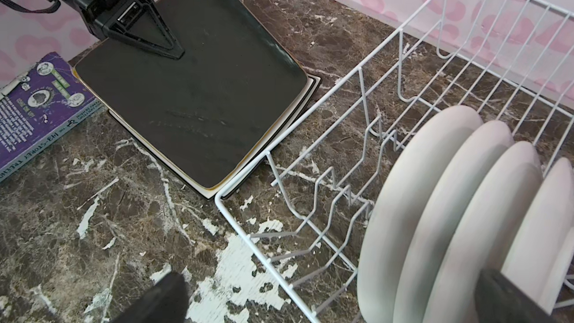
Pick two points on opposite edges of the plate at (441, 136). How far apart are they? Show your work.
Real span: about 15.8 cm
Edges: (362, 313), (453, 106)
Apparent span = sqrt((453 - 362)^2 + (313 - 106)^2) = 226 px
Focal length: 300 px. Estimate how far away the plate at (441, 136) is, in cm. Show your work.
Distance from the camera = focal length * real span / apparent span = 300 * 15.8 / 226 = 21.0 cm
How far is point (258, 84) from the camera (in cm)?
40.9
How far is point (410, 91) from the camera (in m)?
0.465
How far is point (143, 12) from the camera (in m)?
0.357
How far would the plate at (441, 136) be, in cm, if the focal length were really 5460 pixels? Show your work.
Distance from the camera = focal length * real span / apparent span = 5460 * 15.8 / 226 = 381.7 cm
